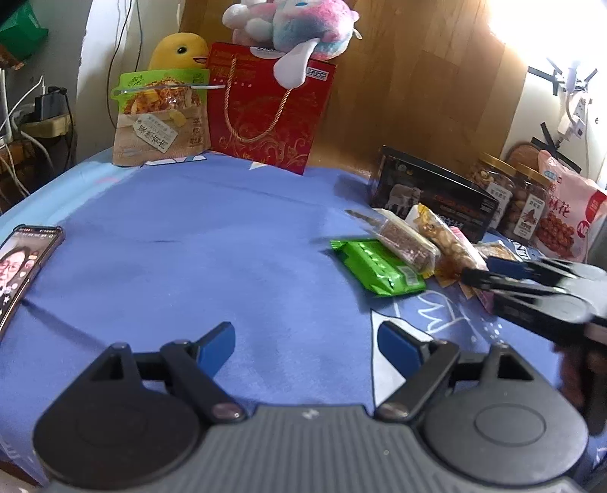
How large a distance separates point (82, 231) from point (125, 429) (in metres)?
0.24

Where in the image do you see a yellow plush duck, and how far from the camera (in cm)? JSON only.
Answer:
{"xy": [178, 51], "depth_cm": 32.8}

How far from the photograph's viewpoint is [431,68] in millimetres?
425

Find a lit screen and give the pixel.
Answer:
(22, 261)

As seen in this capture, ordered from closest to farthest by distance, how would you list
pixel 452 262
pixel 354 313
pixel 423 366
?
pixel 423 366, pixel 354 313, pixel 452 262

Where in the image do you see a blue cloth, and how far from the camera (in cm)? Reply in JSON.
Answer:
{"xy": [197, 235], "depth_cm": 24.2}

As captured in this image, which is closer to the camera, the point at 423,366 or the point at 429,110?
the point at 423,366

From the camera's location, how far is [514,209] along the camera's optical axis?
0.48 m

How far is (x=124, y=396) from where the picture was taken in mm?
56

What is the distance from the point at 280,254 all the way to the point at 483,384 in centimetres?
20.6

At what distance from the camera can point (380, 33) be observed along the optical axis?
15.76 inches

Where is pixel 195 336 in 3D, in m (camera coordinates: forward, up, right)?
(0.160, -0.047, -0.070)

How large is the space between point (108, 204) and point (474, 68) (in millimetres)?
669

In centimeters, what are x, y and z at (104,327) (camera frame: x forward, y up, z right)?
(14.1, -4.3, -13.0)

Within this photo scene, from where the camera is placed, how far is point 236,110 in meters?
0.39

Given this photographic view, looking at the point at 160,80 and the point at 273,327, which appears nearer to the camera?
the point at 273,327

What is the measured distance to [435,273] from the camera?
0.917ft

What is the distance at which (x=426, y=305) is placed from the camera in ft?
0.79

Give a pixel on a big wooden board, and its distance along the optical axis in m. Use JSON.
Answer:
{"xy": [417, 94], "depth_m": 0.465}

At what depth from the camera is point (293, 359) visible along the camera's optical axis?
0.549 ft

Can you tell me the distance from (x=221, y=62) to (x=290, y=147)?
18.7 cm
